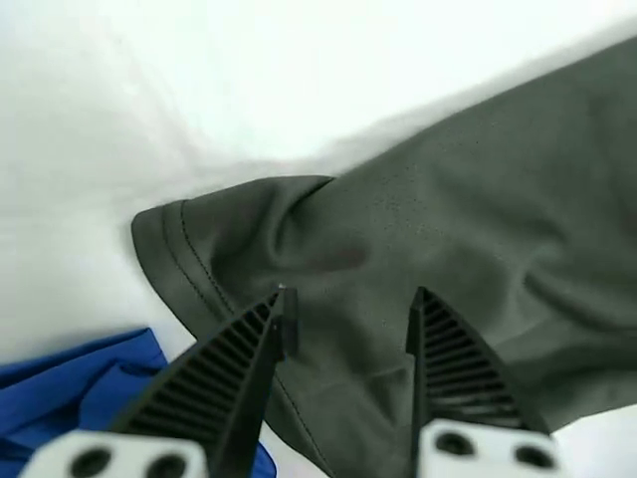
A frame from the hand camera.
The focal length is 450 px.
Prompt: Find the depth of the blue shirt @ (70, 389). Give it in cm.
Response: Close to 17.6cm.

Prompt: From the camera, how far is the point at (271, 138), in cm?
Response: About 14.9cm.

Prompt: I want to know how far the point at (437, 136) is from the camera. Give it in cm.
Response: Its depth is about 15.0cm.

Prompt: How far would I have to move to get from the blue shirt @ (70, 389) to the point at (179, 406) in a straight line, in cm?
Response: Approximately 11.7cm.

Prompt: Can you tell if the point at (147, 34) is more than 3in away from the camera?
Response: yes

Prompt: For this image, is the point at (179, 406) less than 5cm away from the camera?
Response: no

